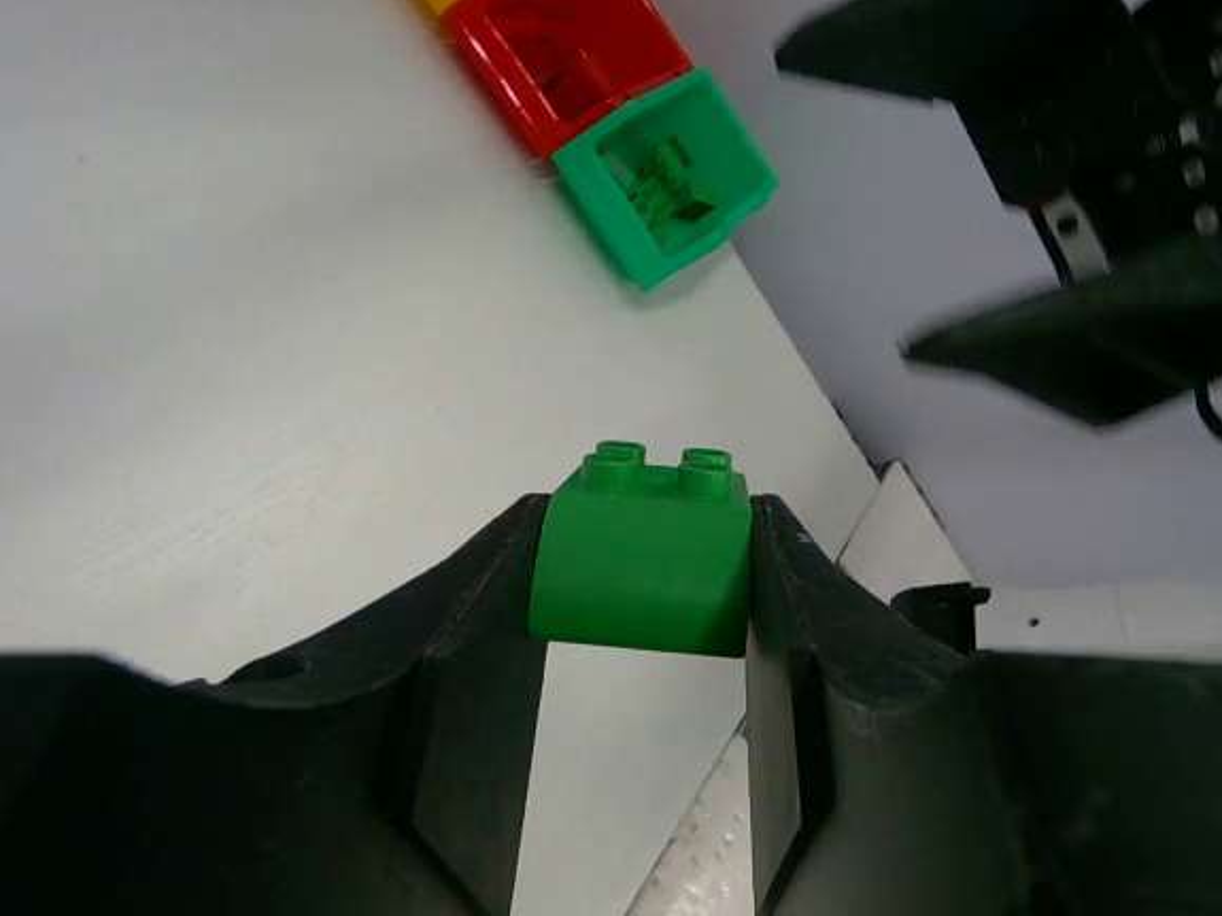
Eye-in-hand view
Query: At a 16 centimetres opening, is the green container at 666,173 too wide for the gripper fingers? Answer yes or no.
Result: no
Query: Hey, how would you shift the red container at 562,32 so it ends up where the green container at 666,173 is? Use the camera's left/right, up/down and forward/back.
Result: right 8.4 centimetres, down 10.7 centimetres and forward 2.5 centimetres
